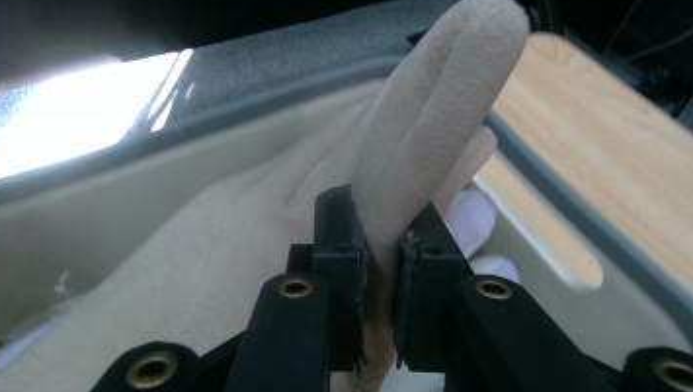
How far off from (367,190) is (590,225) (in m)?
0.115

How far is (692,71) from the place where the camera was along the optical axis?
1.204 meters

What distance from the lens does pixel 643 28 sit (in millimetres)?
1120

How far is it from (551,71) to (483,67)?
1.081 feet

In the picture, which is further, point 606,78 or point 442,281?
point 606,78

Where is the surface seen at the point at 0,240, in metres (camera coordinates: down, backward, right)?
(0.019, -0.170, -0.145)

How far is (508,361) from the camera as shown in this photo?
55 millimetres

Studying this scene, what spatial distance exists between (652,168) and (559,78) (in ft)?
0.330

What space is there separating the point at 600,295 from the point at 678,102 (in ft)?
4.826

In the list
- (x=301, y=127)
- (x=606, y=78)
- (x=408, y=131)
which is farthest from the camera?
(x=606, y=78)

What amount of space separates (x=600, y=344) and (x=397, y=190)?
14.5 centimetres

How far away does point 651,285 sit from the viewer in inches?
6.07

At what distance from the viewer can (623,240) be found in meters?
0.161

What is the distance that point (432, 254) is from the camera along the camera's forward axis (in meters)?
0.080

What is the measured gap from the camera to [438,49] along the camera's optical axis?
8.2cm

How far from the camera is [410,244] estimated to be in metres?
0.085

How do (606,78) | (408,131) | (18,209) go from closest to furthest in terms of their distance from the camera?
(408,131)
(18,209)
(606,78)

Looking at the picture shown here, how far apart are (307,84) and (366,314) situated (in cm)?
13.7

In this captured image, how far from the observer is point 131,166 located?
183mm

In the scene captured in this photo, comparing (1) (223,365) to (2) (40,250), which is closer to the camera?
(1) (223,365)

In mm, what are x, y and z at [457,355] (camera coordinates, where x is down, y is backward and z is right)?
(27, -72, 19)

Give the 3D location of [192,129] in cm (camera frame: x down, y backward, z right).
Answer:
(-3.0, -18.6, -6.9)
